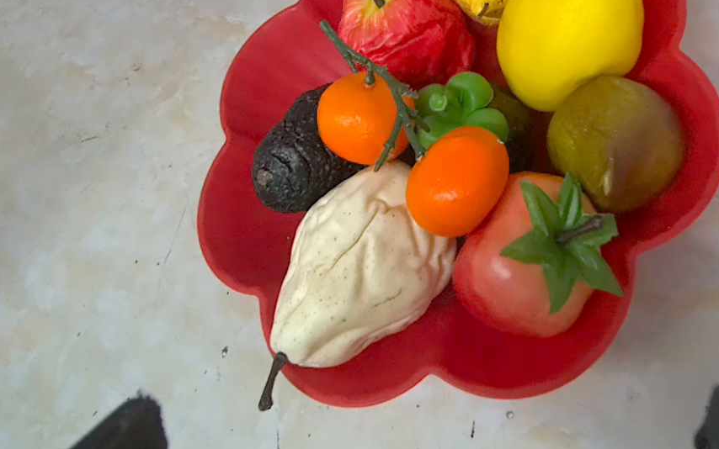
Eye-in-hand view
**What is the distance between the camera and the spot at (663, 208) in centimetres? Just the number.**
21.4

**Depth estimate for the spot at (169, 78), please. I need it in centimetres. Just the number.**
43.3

**Where along the depth axis is the spot at (190, 258), counting from the camera in centimetres? Just the number.**
36.7

